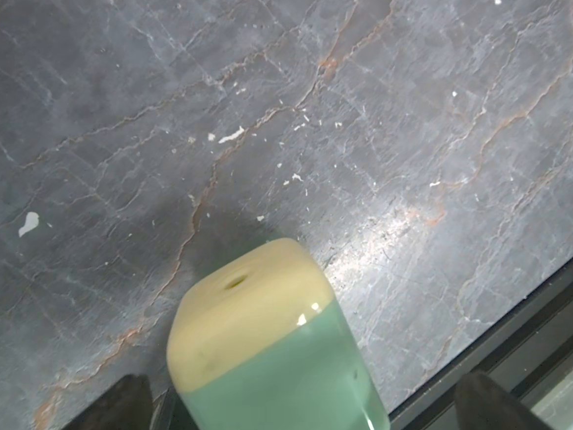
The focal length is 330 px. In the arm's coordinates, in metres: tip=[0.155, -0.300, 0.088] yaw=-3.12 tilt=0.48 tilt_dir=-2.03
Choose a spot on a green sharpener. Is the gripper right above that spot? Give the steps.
Green sharpener: at (272, 362)
Spot straight below the gripper: (299, 383)
Gap right in the picture ≈ -0.008 m
Gap up in the picture ≈ 0.007 m
Picture right, in the arm's axes = (cos(yaw), sin(yaw)) = (cos(-3.12), sin(-3.12)) = (-1.000, -0.022)
Picture up, in the arm's axes = (-sin(yaw), cos(yaw)) = (0.022, -1.000)
Move = gap right × picture right + gap up × picture up = -0.008 × (-1.000, -0.022) + 0.007 × (0.022, -1.000) = (0.008, -0.007) m
Target = tip + move = (0.155, -0.300) + (0.008, -0.007) = (0.163, -0.307) m
Length of the move = √(0.008² + (-0.007)²) = 0.011 m
Lined up (within 0.02 m)? 0.011 < 0.02, so yes
